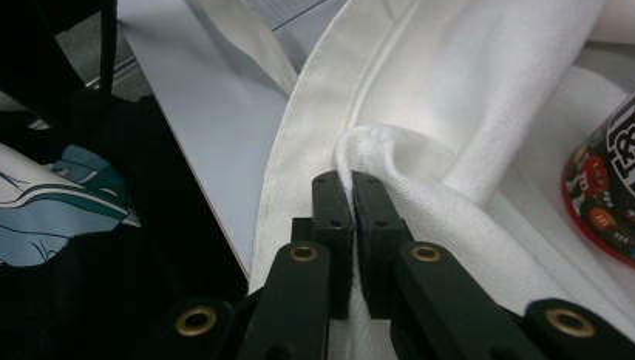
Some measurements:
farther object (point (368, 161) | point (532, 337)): point (368, 161)
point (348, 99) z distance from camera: 14.3cm
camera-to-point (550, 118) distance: 16.0cm
